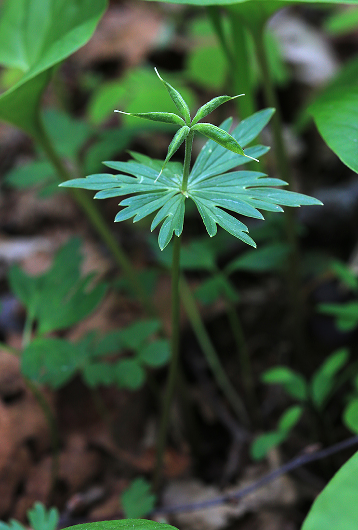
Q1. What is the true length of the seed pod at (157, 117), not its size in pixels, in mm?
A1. Approx. 16 mm

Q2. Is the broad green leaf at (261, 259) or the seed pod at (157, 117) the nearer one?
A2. The seed pod

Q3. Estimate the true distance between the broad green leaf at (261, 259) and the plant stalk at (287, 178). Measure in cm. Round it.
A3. Approx. 3 cm

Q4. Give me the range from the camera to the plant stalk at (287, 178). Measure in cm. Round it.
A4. Approx. 23 cm

